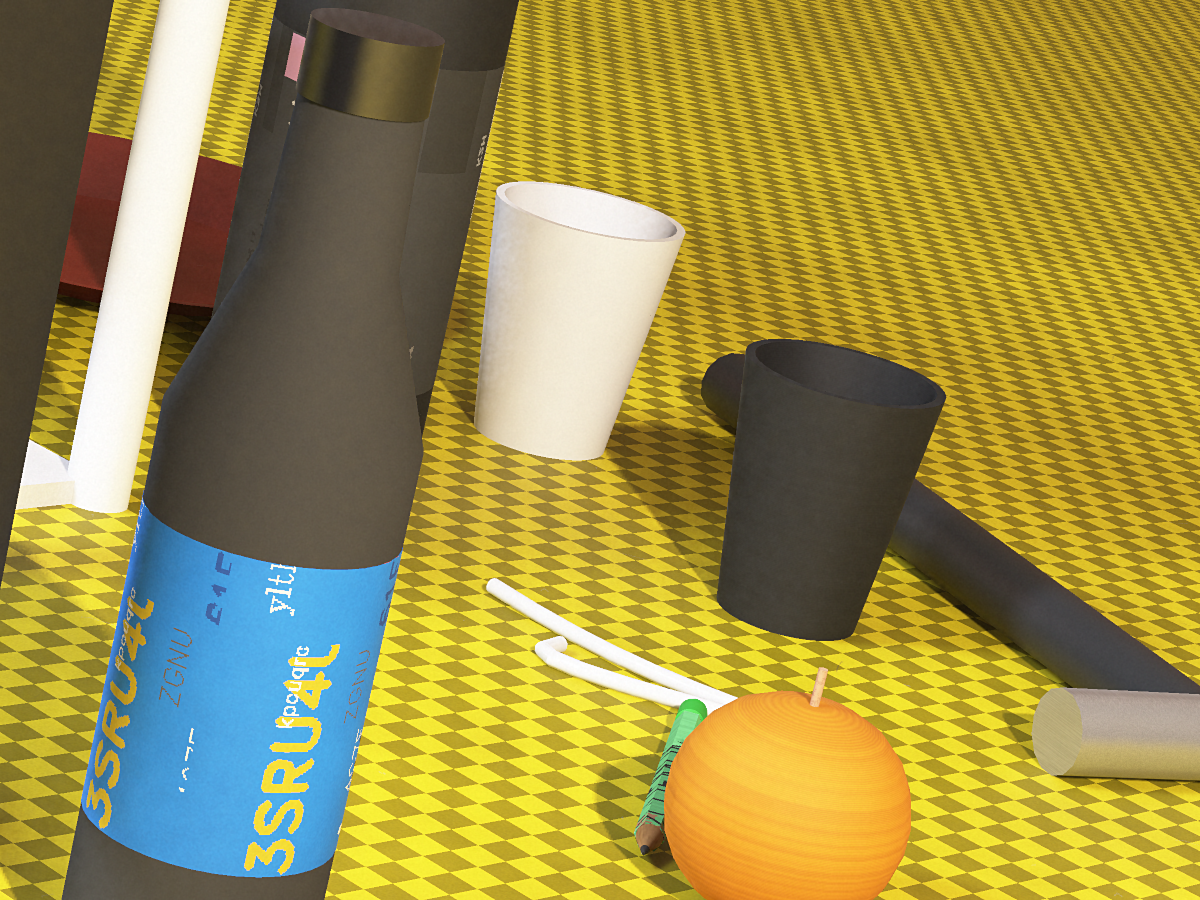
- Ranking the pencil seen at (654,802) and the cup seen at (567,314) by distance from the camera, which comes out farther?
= cup
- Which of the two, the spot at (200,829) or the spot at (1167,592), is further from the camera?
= spot at (1167,592)
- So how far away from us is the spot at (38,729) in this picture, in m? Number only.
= 1.07
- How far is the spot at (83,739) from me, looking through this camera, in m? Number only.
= 1.07
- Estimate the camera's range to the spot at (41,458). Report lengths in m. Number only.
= 1.26
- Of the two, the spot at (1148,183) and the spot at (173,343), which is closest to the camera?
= spot at (173,343)
